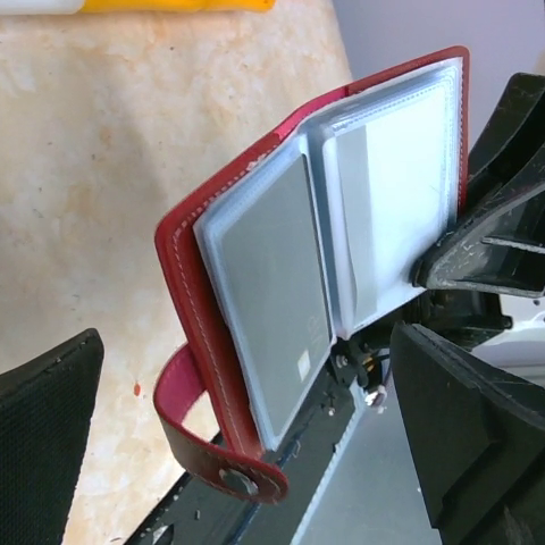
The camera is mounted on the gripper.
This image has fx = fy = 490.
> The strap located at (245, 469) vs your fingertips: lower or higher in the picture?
Lower
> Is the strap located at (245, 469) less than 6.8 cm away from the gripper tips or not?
Yes
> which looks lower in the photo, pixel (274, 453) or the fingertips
Pixel (274, 453)
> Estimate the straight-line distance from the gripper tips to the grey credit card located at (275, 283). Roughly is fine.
Roughly 2 cm
